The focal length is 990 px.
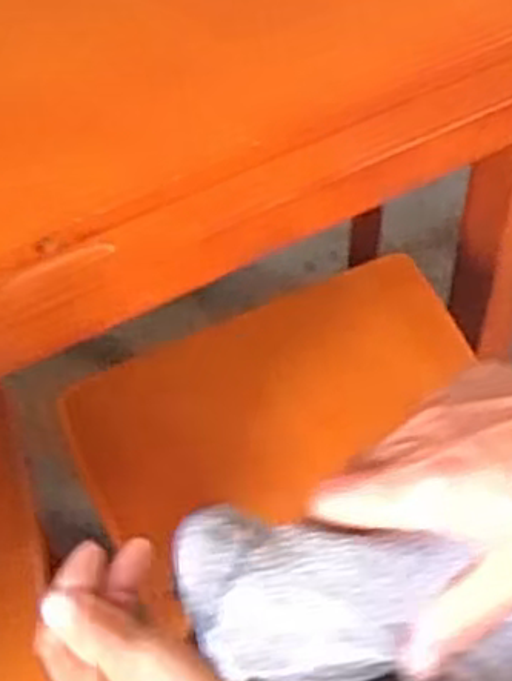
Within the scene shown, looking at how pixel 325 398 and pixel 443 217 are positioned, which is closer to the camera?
pixel 325 398

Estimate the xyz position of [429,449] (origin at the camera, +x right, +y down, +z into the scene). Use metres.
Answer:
(0.064, 0.040, 0.368)

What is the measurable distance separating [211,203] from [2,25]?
24.2 centimetres

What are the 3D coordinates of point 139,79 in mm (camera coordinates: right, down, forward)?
(-102, -228, 857)

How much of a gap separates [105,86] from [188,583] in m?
0.551

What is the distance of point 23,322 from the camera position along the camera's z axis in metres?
0.820

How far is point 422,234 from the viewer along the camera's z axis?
5.262 ft

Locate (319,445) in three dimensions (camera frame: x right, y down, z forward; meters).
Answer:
(0.064, 0.101, 0.996)

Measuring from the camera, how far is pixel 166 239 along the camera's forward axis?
831 mm

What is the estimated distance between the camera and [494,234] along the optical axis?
3.847 ft

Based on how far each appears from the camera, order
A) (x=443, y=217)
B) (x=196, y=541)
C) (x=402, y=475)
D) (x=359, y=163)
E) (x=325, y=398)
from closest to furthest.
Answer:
1. (x=402, y=475)
2. (x=196, y=541)
3. (x=359, y=163)
4. (x=325, y=398)
5. (x=443, y=217)

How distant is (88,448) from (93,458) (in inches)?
0.41

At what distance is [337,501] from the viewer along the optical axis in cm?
38.6

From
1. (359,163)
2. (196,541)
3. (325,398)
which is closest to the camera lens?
(196,541)

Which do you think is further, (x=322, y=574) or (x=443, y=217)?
(x=443, y=217)

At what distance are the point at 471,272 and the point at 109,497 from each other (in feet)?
1.731

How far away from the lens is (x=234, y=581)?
38.1 cm

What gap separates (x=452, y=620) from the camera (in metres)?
0.373

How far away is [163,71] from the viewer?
34.28 inches

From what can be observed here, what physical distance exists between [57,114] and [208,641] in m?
0.552

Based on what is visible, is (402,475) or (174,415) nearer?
(402,475)

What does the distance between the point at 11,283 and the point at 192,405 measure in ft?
0.818

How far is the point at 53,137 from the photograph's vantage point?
808mm
